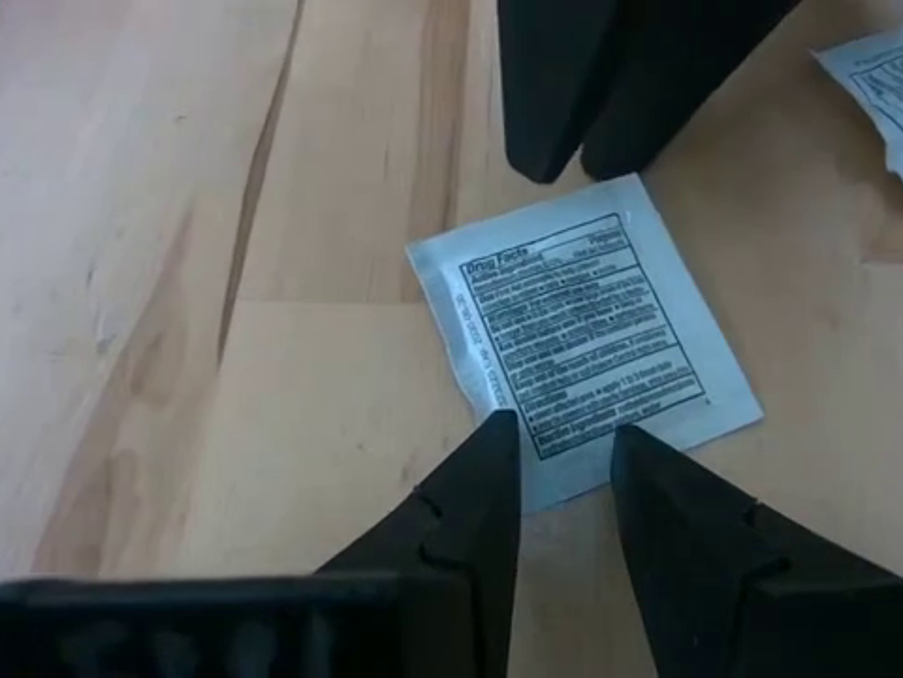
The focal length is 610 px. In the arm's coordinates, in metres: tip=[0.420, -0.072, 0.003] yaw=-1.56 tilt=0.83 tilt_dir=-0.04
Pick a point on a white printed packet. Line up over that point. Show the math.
White printed packet: pixel (582, 338)
Where the gripper would land: (570, 453)
Gap right in the picture ~ 0.003 m
Gap up in the picture ~ 0.022 m
Picture right, in the arm's axes = (cos(yaw), sin(yaw)) = (cos(-1.56), sin(-1.56)) = (0.011, -1.000)
Picture up, in the arm's axes = (-sin(yaw), cos(yaw)) = (1.000, 0.011)
Move = gap right * picture right + gap up * picture up = 0.003 * (0.011, -1.000) + 0.022 * (1.000, 0.011) = (0.022, -0.003) m
New position = tip + move = (0.420, -0.072) + (0.022, -0.003) = (0.442, -0.075) m
Distance to move = sqrt(0.022**2 + (-0.003)**2) = 0.022 m
Lined up before the move (within 0.02 m)? 0.022 >= 0.02, so no
